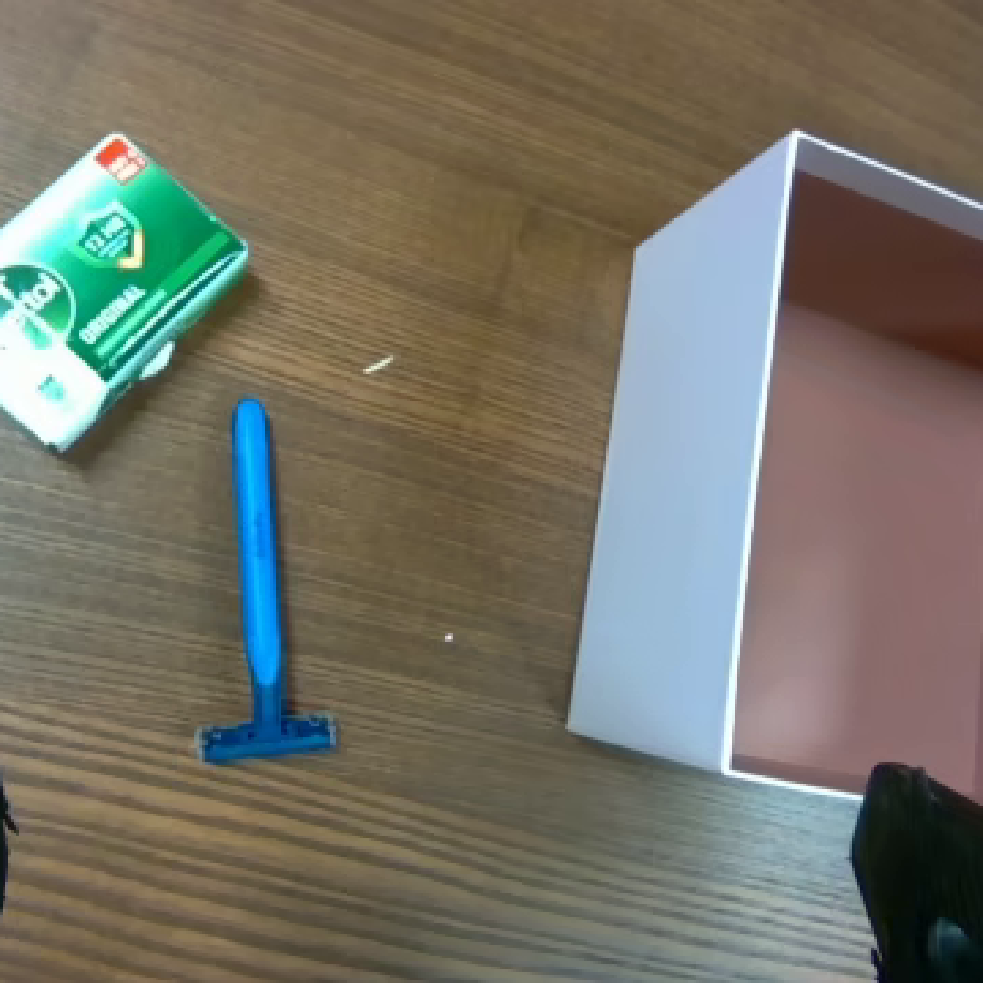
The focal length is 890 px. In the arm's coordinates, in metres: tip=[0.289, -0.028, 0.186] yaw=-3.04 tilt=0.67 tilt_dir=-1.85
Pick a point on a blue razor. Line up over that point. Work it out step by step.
Blue razor: pixel (274, 735)
Going straight down, the gripper lands at: (253, 694)
Error right in the picture ≈ 0.008 m
Error up in the picture ≈ -0.014 m
Picture right, in the arm's axes = (cos(yaw), sin(yaw)) = (cos(-3.04), sin(-3.04)) = (-0.995, -0.101)
Picture up, in the arm's axes = (-sin(yaw), cos(yaw)) = (0.101, -0.995)
Move = error right × picture right + error up × picture up = 0.008 × (-0.995, -0.101) + (-0.014) × (0.101, -0.995) = (-0.009, 0.013) m
Target = tip + move = (0.289, -0.028) + (-0.009, 0.013) = (0.280, -0.015) m
Length of the move = √((-0.009)² + 0.013²) = 0.016 m
Lined up before the move (within 0.02 m)? 0.016 < 0.02, so yes
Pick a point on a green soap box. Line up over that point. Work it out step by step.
Green soap box: pixel (55, 318)
Going straight down, the gripper lands at: (253, 694)
Error right in the picture ≈ -0.063 m
Error up in the picture ≈ 0.107 m
Picture right, in the arm's axes = (cos(yaw), sin(yaw)) = (cos(-3.04), sin(-3.04)) = (-0.995, -0.101)
Picture up, in the arm's axes = (-sin(yaw), cos(yaw)) = (0.101, -0.995)
Move = error right × picture right + error up × picture up = -0.063 × (-0.995, -0.101) + 0.107 × (0.101, -0.995) = (0.073, -0.100) m
Target = tip + move = (0.289, -0.028) + (0.073, -0.100) = (0.362, -0.128) m
Length of the move = √(0.073² + (-0.100)²) = 0.124 m
Lined up before the move (within 0.02 m)? 0.124 ≥ 0.02, so no
